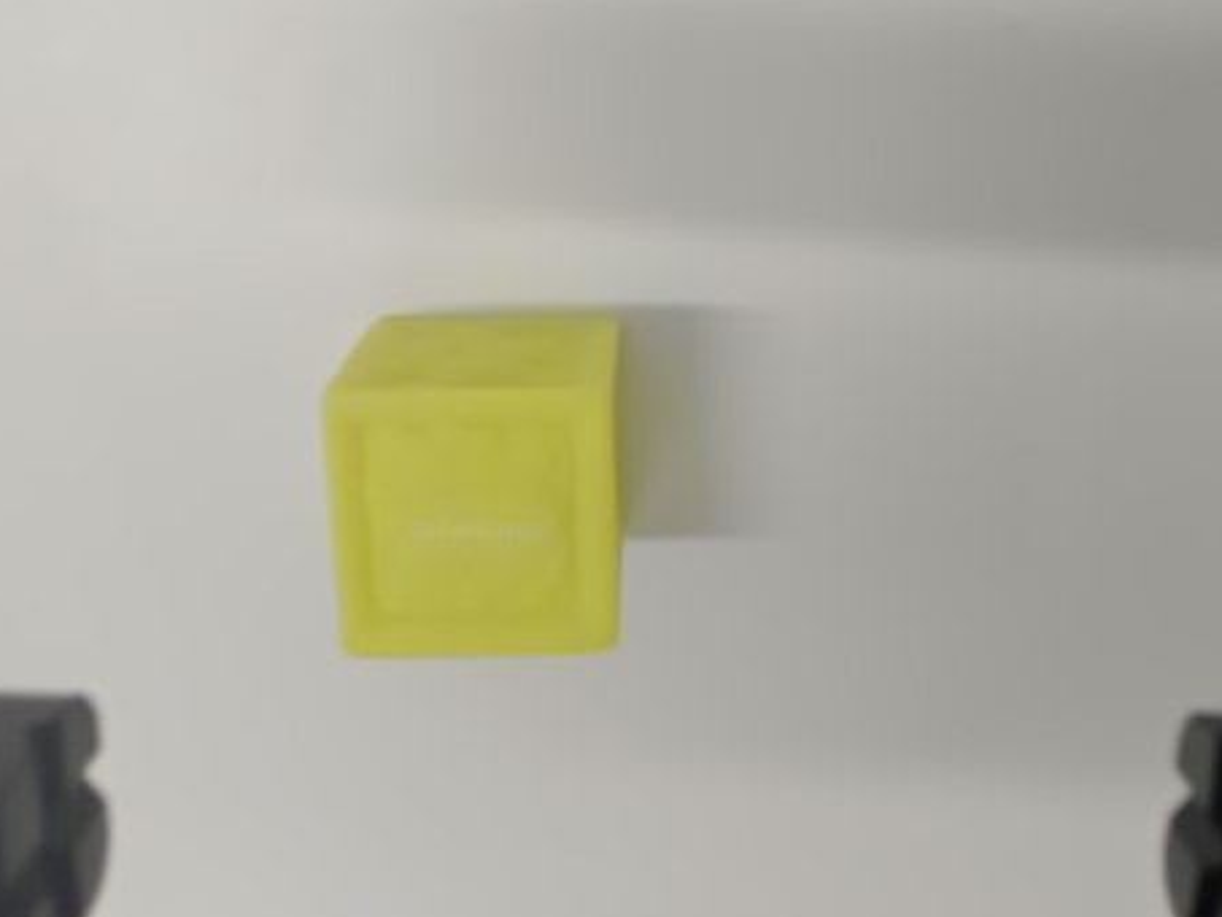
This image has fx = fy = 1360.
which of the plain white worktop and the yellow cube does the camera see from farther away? The plain white worktop.
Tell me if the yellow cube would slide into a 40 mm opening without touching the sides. No.
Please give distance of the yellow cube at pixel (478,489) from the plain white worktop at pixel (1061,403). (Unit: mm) About 133 mm.
